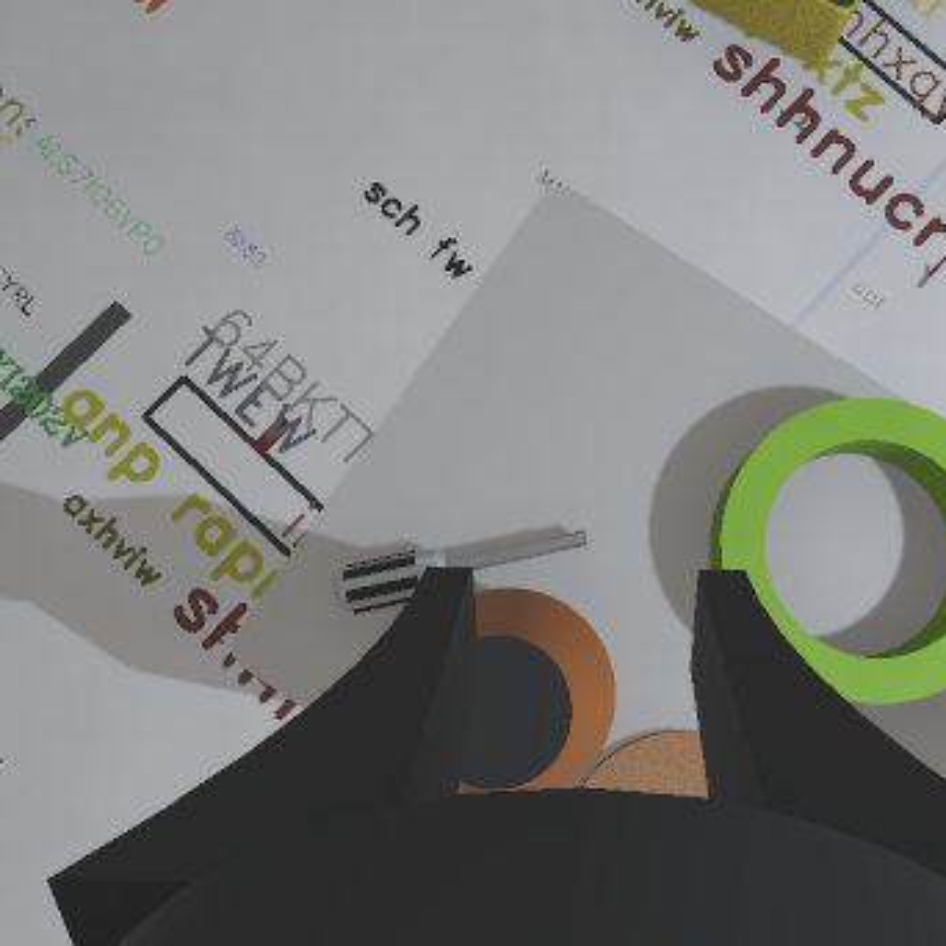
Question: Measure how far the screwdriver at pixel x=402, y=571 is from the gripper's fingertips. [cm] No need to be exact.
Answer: ~19 cm

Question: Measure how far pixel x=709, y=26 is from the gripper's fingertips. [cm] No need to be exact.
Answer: ~31 cm

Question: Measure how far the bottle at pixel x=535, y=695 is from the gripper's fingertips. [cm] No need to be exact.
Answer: ~5 cm

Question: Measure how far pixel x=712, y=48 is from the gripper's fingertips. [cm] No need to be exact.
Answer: ~31 cm

